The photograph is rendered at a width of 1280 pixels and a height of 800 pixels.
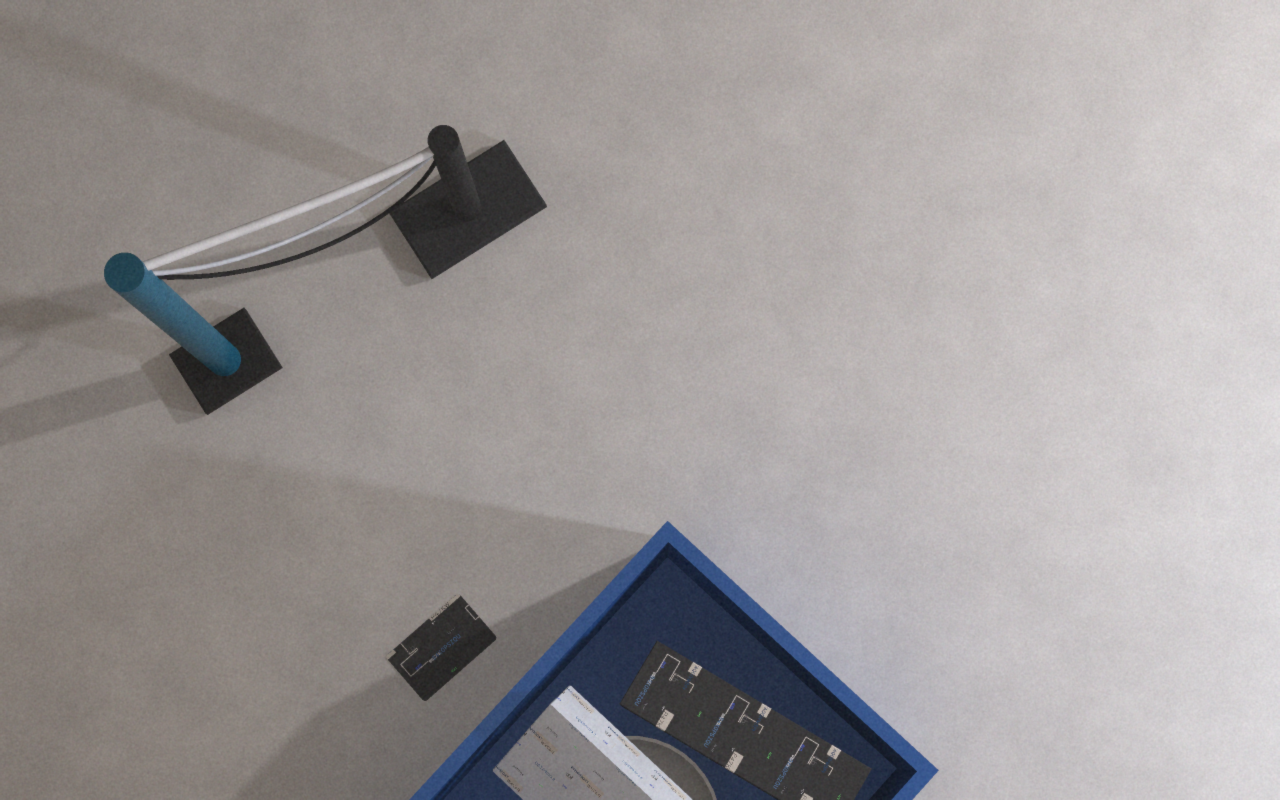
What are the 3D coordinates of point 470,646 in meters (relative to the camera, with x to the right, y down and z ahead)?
(-0.151, 0.219, 2.123)

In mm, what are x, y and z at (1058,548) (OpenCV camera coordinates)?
(374, 133, 2133)

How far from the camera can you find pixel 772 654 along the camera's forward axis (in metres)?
2.118

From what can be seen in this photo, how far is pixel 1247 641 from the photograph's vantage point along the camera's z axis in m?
2.120

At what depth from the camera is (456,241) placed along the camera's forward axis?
216.1 cm

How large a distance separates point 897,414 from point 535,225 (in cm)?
37.1

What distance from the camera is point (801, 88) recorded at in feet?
7.197

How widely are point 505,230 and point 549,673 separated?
425 mm

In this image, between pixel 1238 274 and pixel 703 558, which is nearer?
pixel 703 558

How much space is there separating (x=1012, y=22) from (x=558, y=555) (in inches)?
25.38

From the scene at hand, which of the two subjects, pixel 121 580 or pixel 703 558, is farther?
pixel 121 580

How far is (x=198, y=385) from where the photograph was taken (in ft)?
7.033

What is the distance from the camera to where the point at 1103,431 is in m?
2.147

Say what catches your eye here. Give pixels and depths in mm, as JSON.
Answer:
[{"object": "card", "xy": [441, 647], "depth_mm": 2124}]

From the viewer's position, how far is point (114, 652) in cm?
212.6

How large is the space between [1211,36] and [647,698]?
2.681 feet

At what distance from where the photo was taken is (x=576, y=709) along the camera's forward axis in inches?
76.15

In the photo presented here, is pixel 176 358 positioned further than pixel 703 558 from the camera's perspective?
Yes
